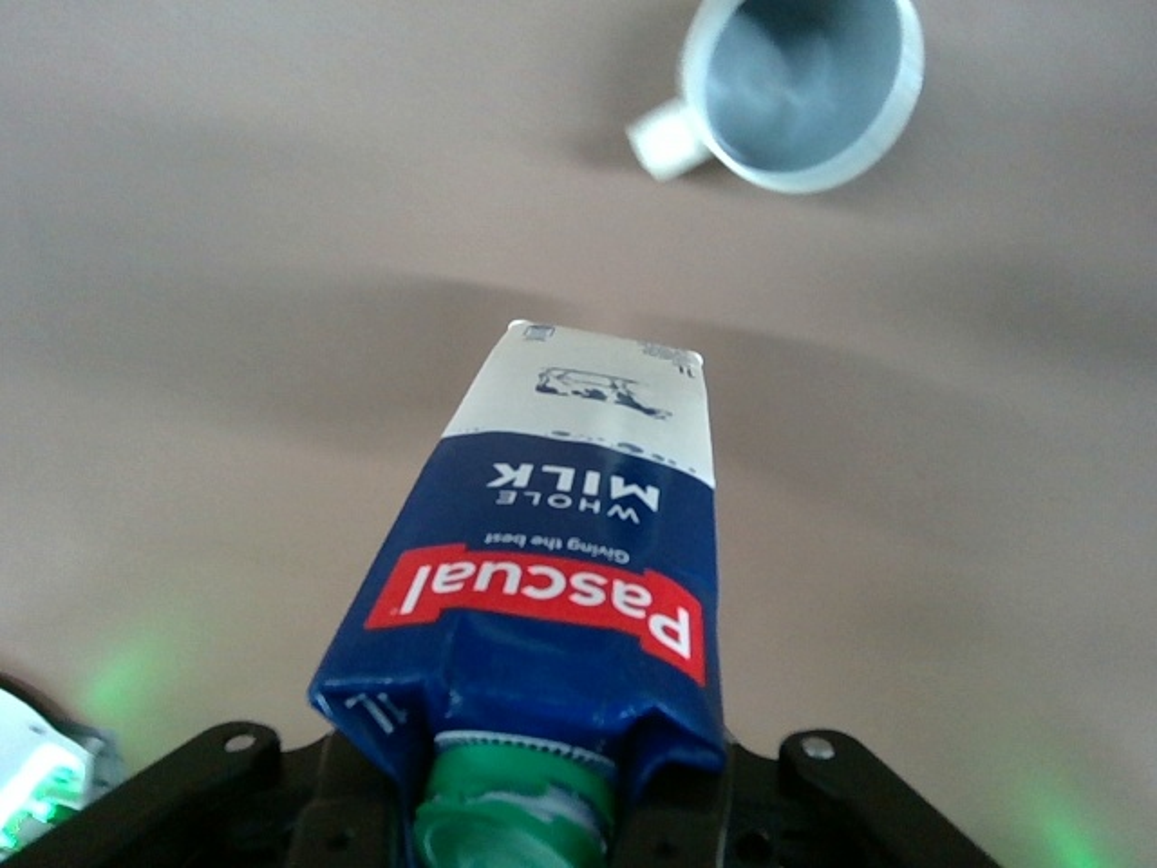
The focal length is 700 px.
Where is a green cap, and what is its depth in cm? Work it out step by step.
Pixel: (508, 805)
Edges: (422, 805), (613, 805)
Apparent size = 613 − 422 = 191 px
Real size ≈ 2.9 cm
Depth = focal length × real size ÷ apparent size = 700 × 2.9 ÷ 191 = 10.6 cm
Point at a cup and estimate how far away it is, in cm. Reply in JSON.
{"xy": [798, 89], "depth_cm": 34.7}
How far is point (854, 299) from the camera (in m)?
0.39
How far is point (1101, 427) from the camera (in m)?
0.41
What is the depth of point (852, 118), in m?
0.31
